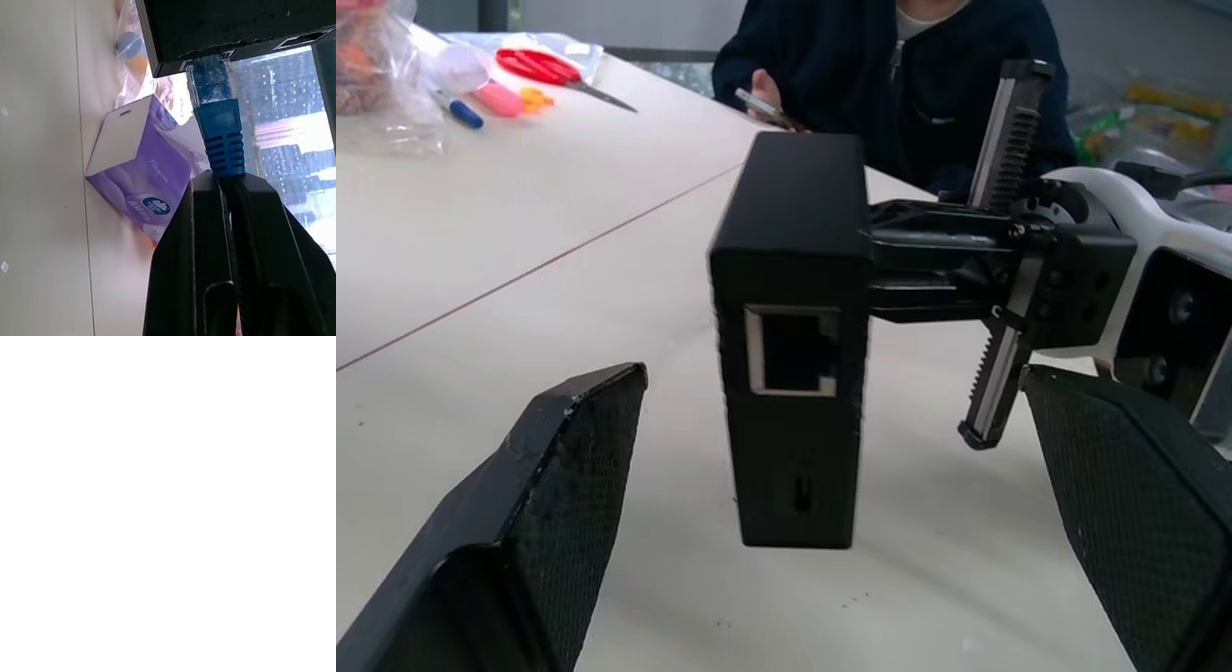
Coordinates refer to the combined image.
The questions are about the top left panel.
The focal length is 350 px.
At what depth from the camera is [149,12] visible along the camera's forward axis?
7.9cm

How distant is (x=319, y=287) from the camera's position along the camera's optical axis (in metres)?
0.062

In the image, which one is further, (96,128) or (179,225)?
(96,128)

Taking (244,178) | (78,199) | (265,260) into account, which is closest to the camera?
(265,260)

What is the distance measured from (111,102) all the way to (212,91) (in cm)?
34.7

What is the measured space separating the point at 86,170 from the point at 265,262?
0.264 m

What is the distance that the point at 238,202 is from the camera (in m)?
0.078

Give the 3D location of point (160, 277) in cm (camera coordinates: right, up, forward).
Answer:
(-0.1, -2.0, 6.4)

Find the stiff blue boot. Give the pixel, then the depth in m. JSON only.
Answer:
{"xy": [223, 134], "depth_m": 0.089}

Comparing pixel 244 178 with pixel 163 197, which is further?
pixel 163 197

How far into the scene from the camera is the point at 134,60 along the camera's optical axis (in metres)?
0.385

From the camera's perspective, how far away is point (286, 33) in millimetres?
80

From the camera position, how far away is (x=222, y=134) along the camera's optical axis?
8.9 centimetres

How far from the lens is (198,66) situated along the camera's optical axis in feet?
0.283

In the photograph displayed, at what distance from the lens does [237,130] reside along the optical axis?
0.294 feet

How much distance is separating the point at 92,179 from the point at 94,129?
0.064 metres

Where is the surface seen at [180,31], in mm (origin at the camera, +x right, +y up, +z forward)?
(3, 31, 79)
